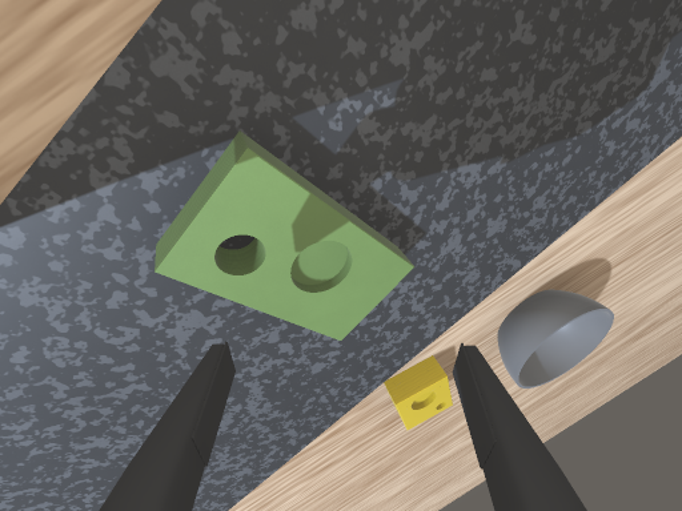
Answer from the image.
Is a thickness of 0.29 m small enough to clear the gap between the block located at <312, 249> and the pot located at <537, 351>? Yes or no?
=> no
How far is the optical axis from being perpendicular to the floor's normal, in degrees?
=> 48°
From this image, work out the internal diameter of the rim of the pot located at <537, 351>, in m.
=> 0.11 m
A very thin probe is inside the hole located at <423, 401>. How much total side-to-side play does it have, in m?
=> 0.03 m
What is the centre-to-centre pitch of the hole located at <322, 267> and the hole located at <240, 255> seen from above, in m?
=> 0.05 m
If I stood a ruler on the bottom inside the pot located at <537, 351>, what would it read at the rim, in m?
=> 0.04 m
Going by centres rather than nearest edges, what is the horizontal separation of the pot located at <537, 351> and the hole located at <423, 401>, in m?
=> 0.14 m
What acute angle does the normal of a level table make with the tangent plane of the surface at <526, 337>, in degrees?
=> 9°
